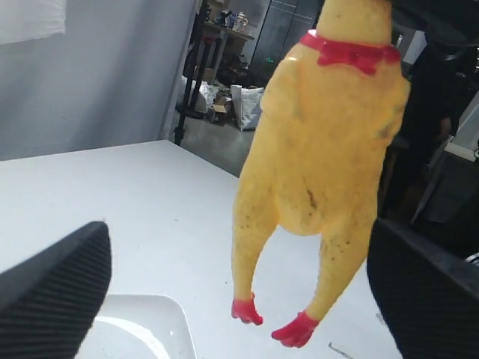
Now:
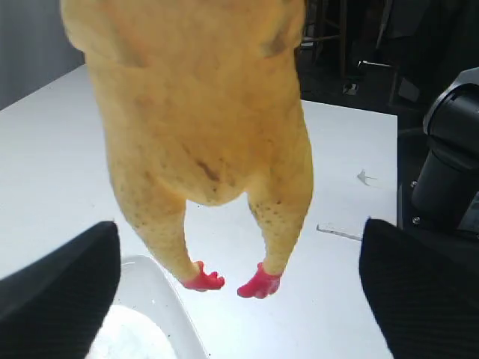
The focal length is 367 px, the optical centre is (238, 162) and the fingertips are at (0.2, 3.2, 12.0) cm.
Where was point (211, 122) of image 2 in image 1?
[327, 167]
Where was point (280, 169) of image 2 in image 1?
[358, 216]
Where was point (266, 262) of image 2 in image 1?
[310, 304]
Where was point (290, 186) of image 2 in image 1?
[360, 233]
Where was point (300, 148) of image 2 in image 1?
[374, 209]
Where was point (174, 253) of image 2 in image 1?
[249, 264]
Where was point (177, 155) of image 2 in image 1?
[296, 181]
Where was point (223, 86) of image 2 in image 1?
[343, 147]
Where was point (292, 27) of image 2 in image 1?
[394, 128]
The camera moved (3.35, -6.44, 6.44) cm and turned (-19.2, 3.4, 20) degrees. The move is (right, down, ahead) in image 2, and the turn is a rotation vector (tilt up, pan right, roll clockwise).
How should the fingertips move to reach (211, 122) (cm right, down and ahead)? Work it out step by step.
Match in image 1: (327, 167)
Lens distortion: small
With the camera's turn undone = (327, 167) rotated by (19.2, -3.4, -20) degrees = (284, 13)
Shift in y = 13 − 122 = -109 px
Pixels from centre = 13 − 162 = -149 px
Depth = (focal length × move down − pixels from centre × move ahead) ÷ shift = (367 × (-6.44) − (-149) × 6.44) ÷ (-109) = (-2363.48 − (-959.56)) ÷ (-109) = -1403.92 ÷ (-109) = 12.9 cm
Right of the camera = (x − centre x) × depth ÷ focal length = (211 − 238) × 12.9 ÷ 367 = -0.9 cm
Down from the camera = (y − centre y) × depth ÷ focal length = (122 − 162) × 12.9 ÷ 367 = -1.4 cm
From the fingertips = (right, down, depth) − fingertips = (-0.9, -1.4, 12.9) − (0.2, 3.2, 12.0) = (-1.1, -4.6, 0.9) cm
Between the fingers? no
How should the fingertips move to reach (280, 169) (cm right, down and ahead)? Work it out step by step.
Match in image 1: (358, 216)
Lens distortion: small
With the camera's turn undone = (358, 216) rotated by (19.2, -3.4, -20) degrees = (327, 53)
Shift in y = 53 − 169 = -116 px
Pixels from centre = 53 − 162 = -109 px
Depth = (focal length × move down − pixels from centre × move ahead) ÷ shift = (367 × (-6.44) − (-109) × 6.44) ÷ (-116) = (-2363.48 − (-701.96)) ÷ (-116) = -1661.52 ÷ (-116) = 14.3 cm
Right of the camera = (x − centre x) × depth ÷ focal length = (280 − 238) × 14.3 ÷ 367 = 1.6 cm
Down from the camera = (y − centre y) × depth ÷ focal length = (169 − 162) × 14.3 ÷ 367 = 0.3 cm
From the fingertips = (right, down, depth) − fingertips = (1.6, 0.3, 14.3) − (0.2, 3.2, 12.0) = (1.4, -2.9, 2.3) cm
Between the fingers? no
